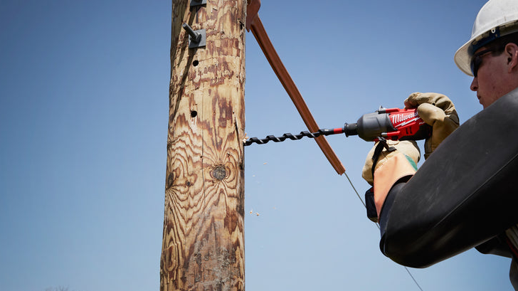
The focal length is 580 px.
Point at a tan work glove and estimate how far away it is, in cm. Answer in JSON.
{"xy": [389, 170], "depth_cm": 119.3}
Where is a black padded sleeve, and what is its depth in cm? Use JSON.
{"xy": [469, 181], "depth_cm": 98.5}
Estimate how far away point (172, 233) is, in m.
1.61
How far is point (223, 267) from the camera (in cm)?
153.8
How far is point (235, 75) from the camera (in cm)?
173.1
